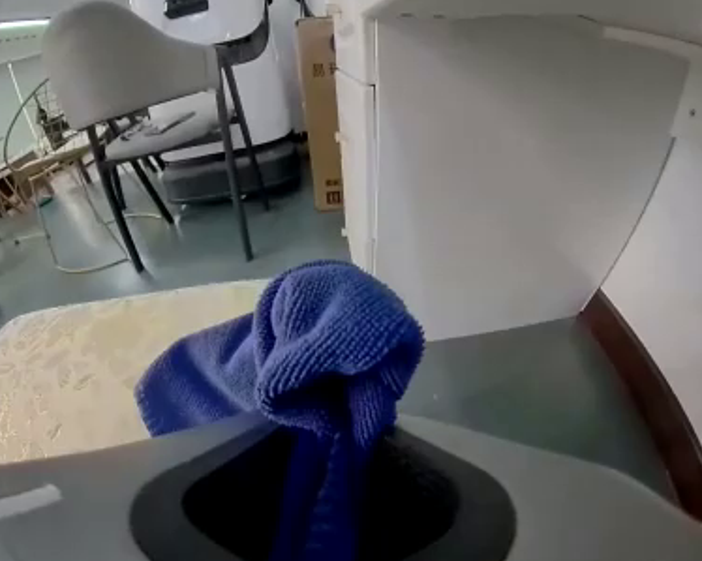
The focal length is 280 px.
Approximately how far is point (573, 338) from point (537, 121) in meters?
0.56

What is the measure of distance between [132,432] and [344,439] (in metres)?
0.11

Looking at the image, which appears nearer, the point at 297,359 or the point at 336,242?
the point at 297,359

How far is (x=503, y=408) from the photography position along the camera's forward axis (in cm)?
52.4

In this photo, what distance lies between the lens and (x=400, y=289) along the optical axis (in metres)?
0.51

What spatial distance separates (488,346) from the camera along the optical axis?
0.63m

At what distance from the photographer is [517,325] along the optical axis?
656mm

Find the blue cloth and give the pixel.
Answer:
[314,340]

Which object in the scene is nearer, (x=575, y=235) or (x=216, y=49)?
(x=575, y=235)

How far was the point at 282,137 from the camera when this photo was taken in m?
1.14

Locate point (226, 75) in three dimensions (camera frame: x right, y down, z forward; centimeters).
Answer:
(-35.5, -59.6, 66.4)

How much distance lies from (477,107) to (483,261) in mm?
268

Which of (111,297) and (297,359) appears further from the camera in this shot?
(111,297)

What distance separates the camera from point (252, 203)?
1.19 m

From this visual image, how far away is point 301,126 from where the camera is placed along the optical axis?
4.563 ft

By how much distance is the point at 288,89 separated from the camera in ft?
3.80

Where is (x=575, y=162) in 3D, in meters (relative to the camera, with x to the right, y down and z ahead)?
(0.346, -0.175, 0.357)

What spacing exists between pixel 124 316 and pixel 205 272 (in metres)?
0.76
